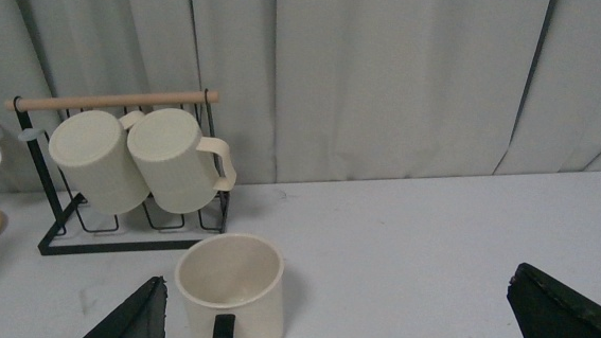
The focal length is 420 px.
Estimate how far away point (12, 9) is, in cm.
47.1
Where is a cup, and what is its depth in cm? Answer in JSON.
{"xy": [228, 277], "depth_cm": 43.1}
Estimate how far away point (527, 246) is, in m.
0.512
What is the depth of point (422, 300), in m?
0.440
